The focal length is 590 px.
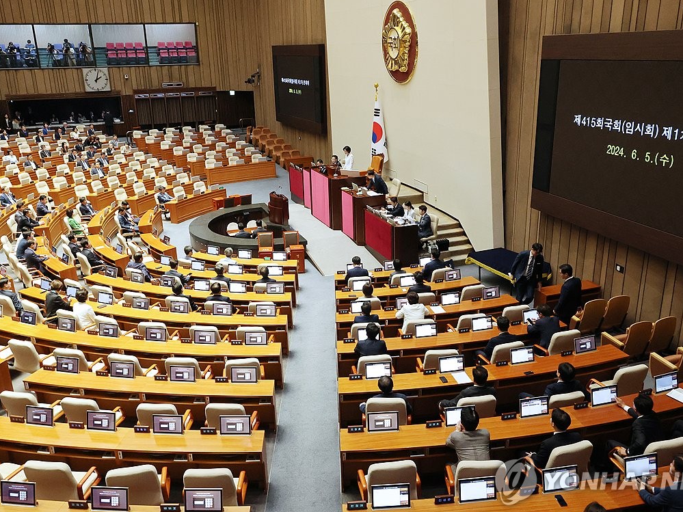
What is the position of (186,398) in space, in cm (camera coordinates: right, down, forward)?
(-163, 149, 623)

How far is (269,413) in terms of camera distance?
624 cm

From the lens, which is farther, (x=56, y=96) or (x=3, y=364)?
(x=56, y=96)

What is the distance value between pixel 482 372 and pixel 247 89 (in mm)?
23474

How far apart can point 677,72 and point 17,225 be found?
41.3ft

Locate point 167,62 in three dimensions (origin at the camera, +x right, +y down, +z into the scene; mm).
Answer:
(-7718, -8603, 26124)

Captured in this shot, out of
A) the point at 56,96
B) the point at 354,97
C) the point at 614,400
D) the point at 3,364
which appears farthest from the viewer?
the point at 56,96

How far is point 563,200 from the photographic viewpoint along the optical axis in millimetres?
9180

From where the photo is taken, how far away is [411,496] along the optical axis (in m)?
4.53

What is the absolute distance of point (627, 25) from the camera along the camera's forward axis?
7.86 m

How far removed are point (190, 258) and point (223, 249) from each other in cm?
158

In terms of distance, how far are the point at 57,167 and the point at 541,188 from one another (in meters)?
14.9

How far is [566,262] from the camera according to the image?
9.73 meters

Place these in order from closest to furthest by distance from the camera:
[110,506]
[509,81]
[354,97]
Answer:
[110,506] < [509,81] < [354,97]

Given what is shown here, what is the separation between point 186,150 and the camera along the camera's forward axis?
22389 mm

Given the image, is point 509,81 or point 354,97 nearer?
point 509,81

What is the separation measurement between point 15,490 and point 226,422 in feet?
5.57

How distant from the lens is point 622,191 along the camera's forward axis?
26.2 feet

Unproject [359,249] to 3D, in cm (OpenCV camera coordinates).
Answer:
(40, -13, 1263)

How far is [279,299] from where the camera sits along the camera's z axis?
365 inches

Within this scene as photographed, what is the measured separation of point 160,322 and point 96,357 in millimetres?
894

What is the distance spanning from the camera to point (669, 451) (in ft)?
15.1

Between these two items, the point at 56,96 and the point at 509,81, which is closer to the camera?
the point at 509,81
